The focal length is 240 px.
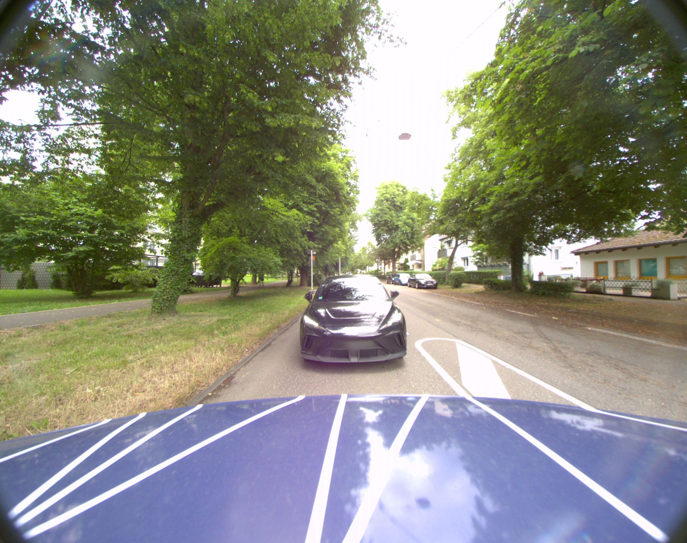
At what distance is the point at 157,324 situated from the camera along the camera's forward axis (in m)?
6.29

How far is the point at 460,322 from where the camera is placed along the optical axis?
7.57 m

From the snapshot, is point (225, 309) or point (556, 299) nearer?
point (225, 309)

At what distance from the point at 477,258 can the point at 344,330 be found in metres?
27.5

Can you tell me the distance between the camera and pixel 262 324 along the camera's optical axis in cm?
706

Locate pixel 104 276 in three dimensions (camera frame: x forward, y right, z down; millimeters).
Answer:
(13988, -13939, 140)

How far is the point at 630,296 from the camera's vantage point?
12228mm

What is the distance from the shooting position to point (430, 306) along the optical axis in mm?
11280

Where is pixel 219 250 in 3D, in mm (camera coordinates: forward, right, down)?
(9629, -4993, -950)

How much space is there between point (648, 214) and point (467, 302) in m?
6.76

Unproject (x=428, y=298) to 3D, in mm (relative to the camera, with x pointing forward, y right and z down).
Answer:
(14412, 5032, 1464)

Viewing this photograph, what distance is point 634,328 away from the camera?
21.9 feet

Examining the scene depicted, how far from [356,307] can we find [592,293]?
16.7m

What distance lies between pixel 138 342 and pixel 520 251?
16472 millimetres

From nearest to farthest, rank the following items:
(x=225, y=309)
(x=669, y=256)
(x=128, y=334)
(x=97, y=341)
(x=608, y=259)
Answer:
1. (x=97, y=341)
2. (x=128, y=334)
3. (x=225, y=309)
4. (x=669, y=256)
5. (x=608, y=259)

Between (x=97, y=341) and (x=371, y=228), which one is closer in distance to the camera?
(x=97, y=341)

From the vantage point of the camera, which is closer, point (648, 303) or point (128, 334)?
point (128, 334)

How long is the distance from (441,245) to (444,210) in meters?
26.2

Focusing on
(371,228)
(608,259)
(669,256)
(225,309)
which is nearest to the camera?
(225,309)

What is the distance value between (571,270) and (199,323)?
28.1 meters

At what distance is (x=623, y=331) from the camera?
637 centimetres

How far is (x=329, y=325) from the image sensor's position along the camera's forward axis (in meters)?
3.96

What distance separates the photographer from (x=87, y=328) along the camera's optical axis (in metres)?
6.50
